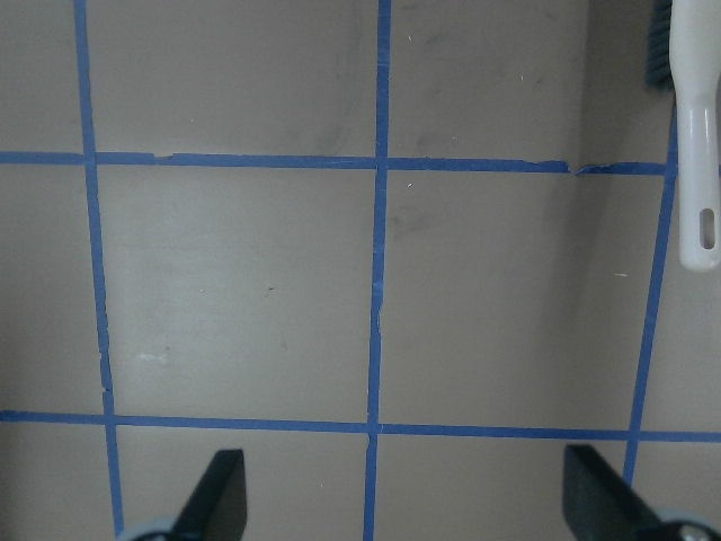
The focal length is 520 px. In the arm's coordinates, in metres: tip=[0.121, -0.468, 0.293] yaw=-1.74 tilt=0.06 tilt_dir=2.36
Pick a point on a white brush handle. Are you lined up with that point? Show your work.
White brush handle: pixel (694, 59)
Going straight down, the gripper lands at: (389, 289)
Gap right in the picture ~ 0.211 m
Gap up in the picture ~ 0.172 m
Picture right, in the arm's axes = (cos(yaw), sin(yaw)) = (cos(-1.74), sin(-1.74)) = (-0.168, -0.986)
Picture up, in the arm's axes = (-sin(yaw), cos(yaw)) = (0.986, -0.168)
Move = gap right * picture right + gap up * picture up = 0.211 * (-0.168, -0.986) + 0.172 * (0.986, -0.168) = (0.134, -0.237) m
Target = tip + move = (0.121, -0.468) + (0.134, -0.237) = (0.255, -0.705) m
Length of the move = sqrt(0.134**2 + (-0.237)**2) = 0.272 m
Lined up (within 0.02 m)? 0.272 >= 0.02, so no
